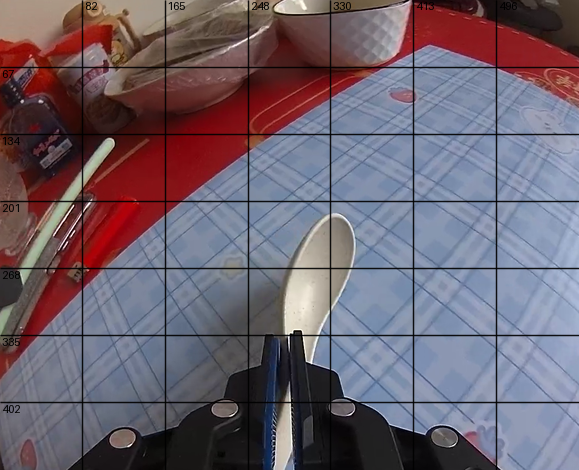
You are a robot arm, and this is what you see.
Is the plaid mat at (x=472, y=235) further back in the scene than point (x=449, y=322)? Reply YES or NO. YES
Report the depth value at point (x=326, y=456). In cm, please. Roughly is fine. 6 cm
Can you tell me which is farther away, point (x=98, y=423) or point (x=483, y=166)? Point (x=483, y=166)
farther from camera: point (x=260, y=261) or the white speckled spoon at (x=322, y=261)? Point (x=260, y=261)
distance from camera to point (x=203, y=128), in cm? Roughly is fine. 30 cm
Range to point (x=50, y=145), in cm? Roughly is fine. 32 cm
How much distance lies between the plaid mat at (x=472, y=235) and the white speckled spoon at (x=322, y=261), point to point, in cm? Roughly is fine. 9 cm
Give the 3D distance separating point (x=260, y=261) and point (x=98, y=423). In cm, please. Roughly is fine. 14 cm
